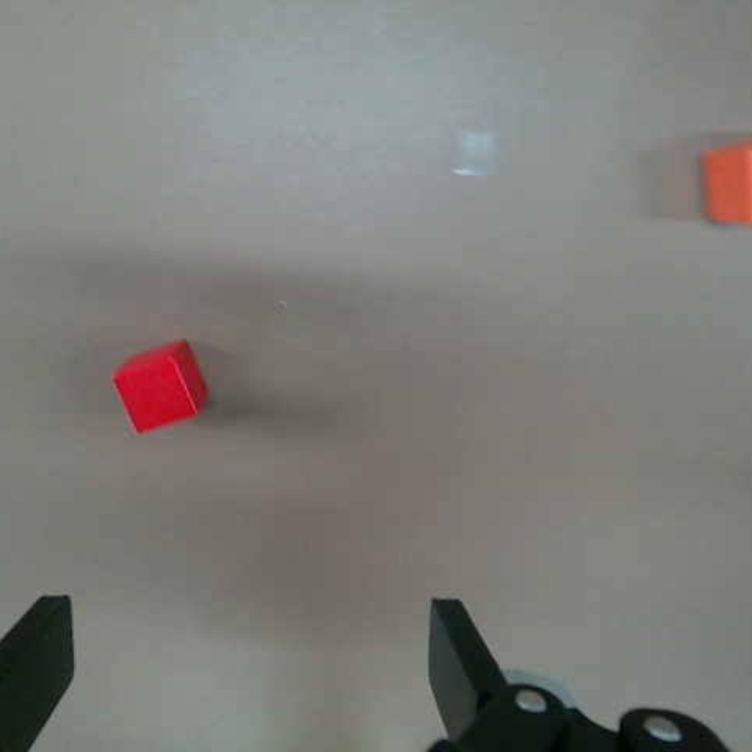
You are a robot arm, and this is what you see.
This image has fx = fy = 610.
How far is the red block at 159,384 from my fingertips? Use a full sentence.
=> The separation between the fingertips and the red block at 159,384 measures 28.8 cm.
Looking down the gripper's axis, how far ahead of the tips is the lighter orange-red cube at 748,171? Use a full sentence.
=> Looking down the gripper's axis, the fingertips are behind the lighter orange-red cube at 748,171 by 24.5 cm.
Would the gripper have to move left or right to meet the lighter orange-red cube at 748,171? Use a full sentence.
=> The lateral correction needed for the lighter orange-red cube at 748,171 is to the right.
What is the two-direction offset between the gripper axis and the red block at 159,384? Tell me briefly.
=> You'd move 8.5 cm to the left and 3.7 cm up.
